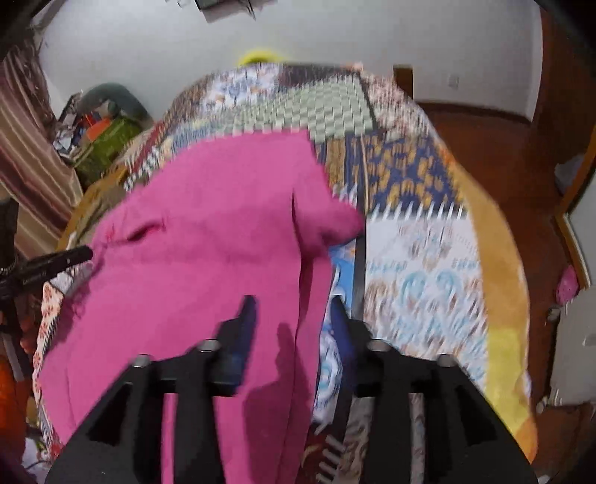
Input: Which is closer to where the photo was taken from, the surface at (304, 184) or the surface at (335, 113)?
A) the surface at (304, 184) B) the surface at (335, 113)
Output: A)
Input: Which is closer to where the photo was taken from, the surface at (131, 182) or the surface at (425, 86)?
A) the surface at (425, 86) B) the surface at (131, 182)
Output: B)
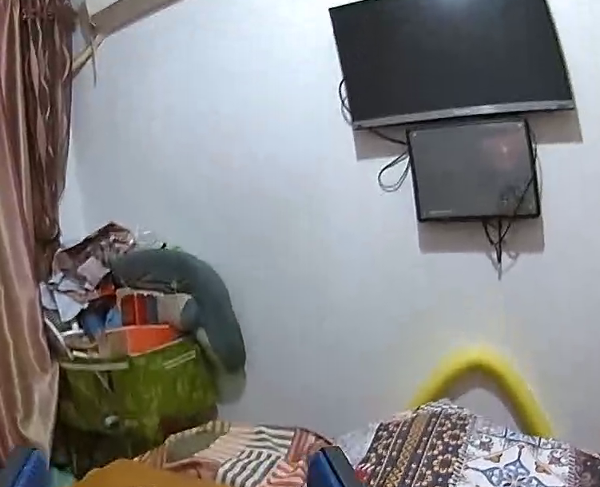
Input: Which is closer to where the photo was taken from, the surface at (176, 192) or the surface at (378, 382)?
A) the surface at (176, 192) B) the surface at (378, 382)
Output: B)
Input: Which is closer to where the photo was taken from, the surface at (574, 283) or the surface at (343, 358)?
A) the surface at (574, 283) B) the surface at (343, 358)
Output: A)
